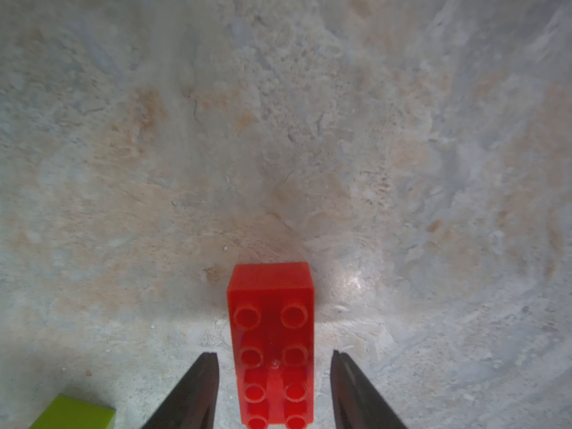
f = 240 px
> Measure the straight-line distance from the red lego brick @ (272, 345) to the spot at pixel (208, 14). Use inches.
4.1in
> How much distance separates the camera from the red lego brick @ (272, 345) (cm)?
8.6cm
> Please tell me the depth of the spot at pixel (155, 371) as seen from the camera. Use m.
0.108m
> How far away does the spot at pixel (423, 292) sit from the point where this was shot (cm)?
10.3cm
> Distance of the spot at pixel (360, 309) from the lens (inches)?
4.1in
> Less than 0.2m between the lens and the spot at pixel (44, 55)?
yep
